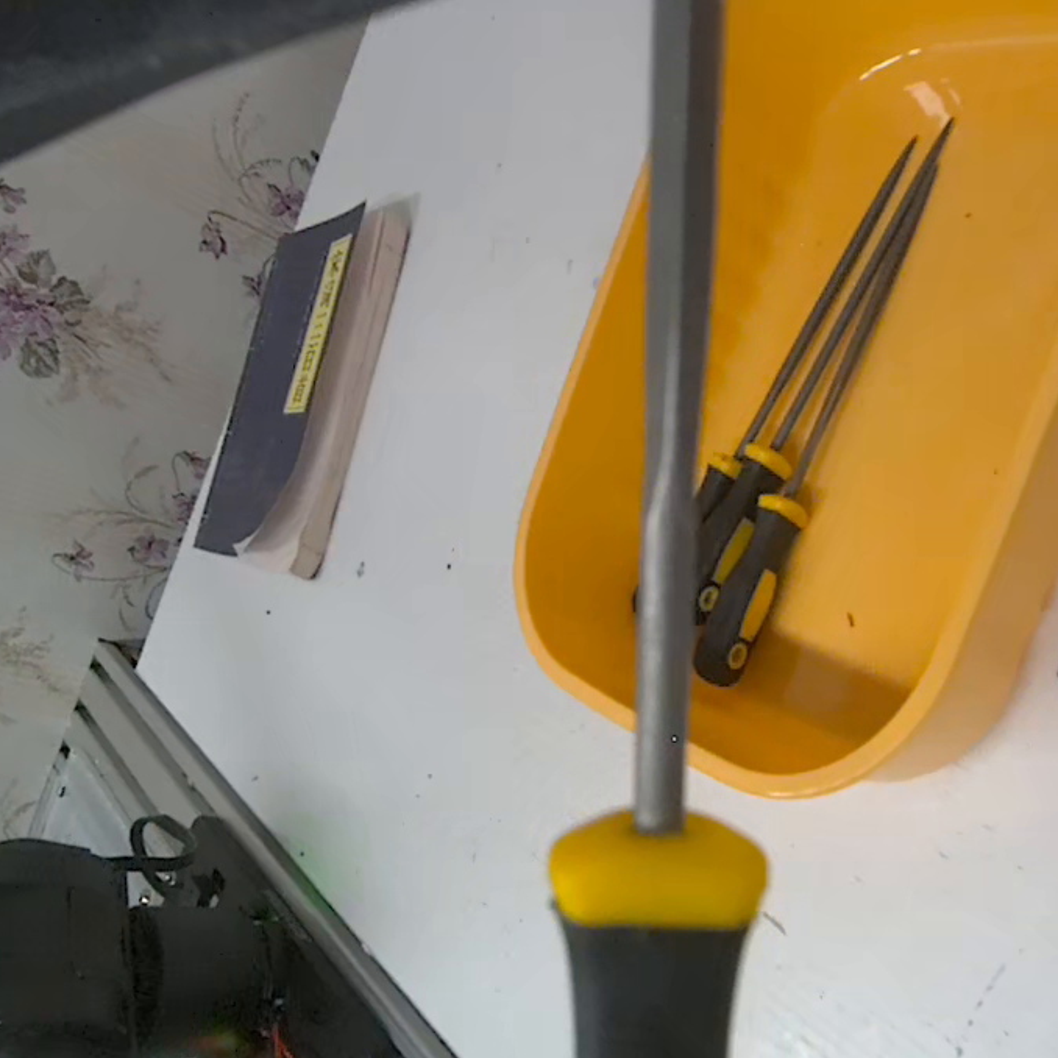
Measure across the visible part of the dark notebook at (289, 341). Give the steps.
Real size: about 17.6 cm
Edges: (231, 554), (322, 223)
Apparent size = sqrt((322 - 231)^2 + (554 - 223)^2) = 343 px
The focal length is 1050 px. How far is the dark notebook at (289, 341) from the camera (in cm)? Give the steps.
Distance = focal length * real size / apparent size = 1050 * 17.6 / 343 = 53.9 cm
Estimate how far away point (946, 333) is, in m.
0.325
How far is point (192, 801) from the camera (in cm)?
57.6
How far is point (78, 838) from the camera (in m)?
0.650
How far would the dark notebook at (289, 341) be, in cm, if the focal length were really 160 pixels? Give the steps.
Distance = focal length * real size / apparent size = 160 * 17.6 / 343 = 8.2 cm
